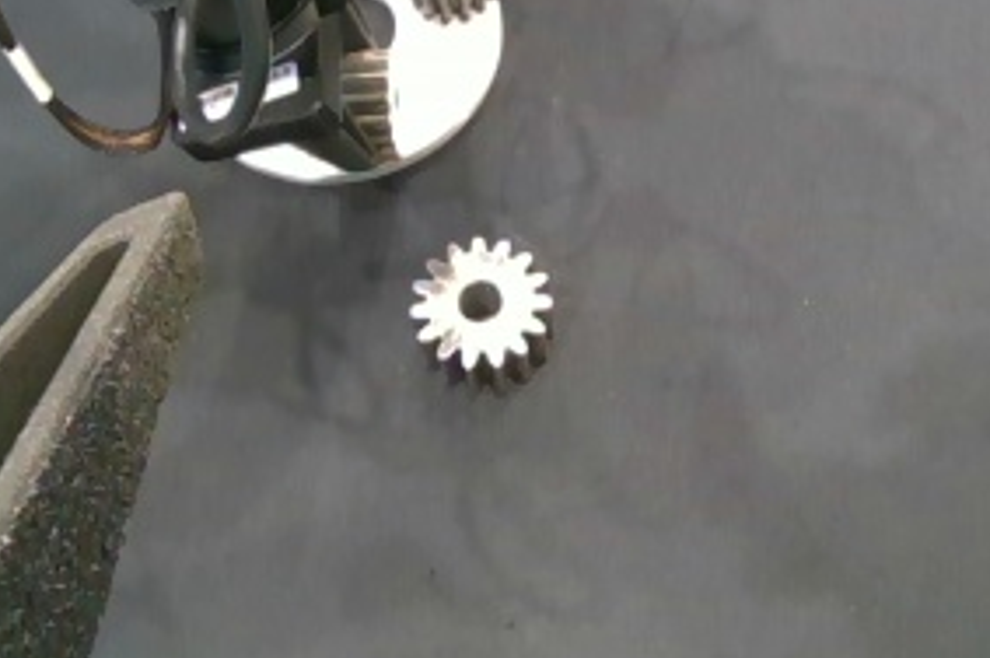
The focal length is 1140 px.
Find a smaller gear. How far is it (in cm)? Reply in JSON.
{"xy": [488, 302], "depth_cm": 42.8}
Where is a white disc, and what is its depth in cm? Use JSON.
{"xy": [439, 50], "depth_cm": 46.9}
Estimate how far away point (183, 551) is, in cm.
40.5
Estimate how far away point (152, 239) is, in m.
0.113
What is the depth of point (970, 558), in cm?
39.0
